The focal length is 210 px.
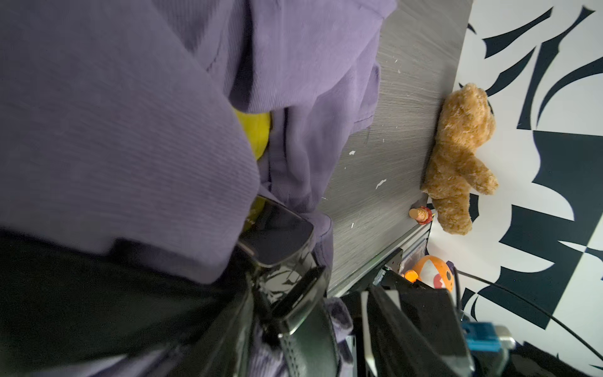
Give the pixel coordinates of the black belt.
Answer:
(306, 329)

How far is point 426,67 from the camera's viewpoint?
15.06 inches

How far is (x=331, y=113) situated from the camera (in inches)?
7.60

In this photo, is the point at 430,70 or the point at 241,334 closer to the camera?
the point at 241,334

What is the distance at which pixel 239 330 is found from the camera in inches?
3.10

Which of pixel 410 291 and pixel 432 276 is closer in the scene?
pixel 410 291

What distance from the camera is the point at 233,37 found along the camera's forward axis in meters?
0.10

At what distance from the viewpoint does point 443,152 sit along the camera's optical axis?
1.556 feet

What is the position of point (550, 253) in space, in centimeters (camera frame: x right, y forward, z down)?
(56.1, 48.5, 15.7)

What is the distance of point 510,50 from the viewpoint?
18.85 inches

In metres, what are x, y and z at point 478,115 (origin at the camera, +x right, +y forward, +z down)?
(0.337, 0.415, -0.121)

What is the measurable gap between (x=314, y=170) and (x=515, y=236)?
2.027 ft

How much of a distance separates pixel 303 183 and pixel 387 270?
1.183 feet

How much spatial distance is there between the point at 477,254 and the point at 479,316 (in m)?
0.18

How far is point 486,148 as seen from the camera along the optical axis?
0.54 metres

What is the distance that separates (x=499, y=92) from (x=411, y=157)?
0.29 metres

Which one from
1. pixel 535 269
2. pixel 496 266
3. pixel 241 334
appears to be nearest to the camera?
pixel 241 334

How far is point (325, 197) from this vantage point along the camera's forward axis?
0.897ft
